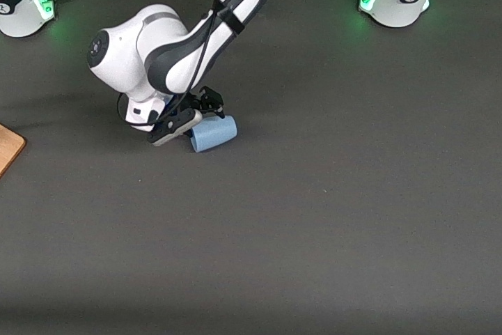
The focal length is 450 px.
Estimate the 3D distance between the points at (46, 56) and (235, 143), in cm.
57.4
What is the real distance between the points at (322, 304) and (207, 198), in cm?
34.8
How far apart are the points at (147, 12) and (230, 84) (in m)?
0.448
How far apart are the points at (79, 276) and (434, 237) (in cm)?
80.9
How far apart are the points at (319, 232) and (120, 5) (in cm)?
81.8
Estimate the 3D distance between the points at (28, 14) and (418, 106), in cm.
104.4
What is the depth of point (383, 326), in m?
0.967
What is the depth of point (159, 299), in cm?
100.7
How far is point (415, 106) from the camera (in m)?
1.144
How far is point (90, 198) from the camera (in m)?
1.096
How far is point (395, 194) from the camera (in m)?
1.065
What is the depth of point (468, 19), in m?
1.224
